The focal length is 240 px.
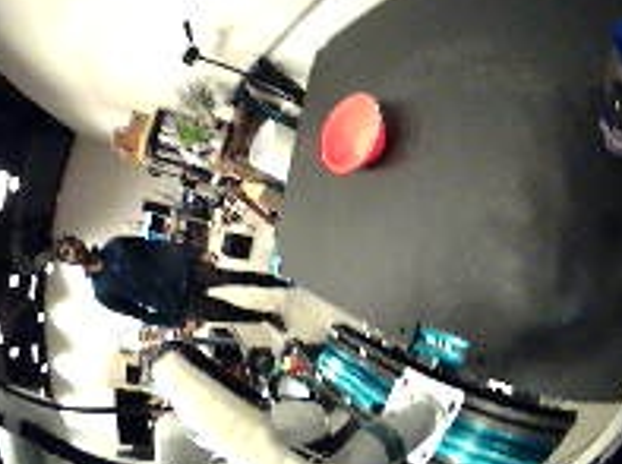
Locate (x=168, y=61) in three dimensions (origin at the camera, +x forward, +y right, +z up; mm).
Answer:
(1052, -845, 984)

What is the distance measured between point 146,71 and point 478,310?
197.7 cm

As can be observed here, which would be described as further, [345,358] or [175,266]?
[175,266]

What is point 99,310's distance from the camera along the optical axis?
4.467 m

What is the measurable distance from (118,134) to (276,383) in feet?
8.542

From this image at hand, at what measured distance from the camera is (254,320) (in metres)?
2.102

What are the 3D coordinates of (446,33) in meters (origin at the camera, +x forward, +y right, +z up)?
(0.380, 0.319, 0.409)

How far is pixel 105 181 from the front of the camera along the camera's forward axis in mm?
4370

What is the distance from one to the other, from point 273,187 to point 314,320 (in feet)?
3.717

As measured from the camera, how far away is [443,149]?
1.304 ft

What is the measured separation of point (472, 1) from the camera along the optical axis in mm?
316

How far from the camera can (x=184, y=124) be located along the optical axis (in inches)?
50.81

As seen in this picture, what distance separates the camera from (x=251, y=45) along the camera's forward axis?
0.884 m

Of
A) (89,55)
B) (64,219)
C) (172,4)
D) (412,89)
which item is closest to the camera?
(412,89)

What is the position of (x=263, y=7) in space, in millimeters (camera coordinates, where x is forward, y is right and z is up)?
(649, -160, 831)

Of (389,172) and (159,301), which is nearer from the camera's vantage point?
(389,172)

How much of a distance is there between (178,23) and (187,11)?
119mm

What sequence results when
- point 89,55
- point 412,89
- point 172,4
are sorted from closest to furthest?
point 412,89
point 172,4
point 89,55

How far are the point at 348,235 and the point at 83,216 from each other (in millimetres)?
6398

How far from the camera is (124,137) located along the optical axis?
6.065 ft

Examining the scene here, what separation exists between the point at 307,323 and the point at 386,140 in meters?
1.781

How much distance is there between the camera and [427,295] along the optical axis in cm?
39.2

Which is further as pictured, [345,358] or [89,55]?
[89,55]
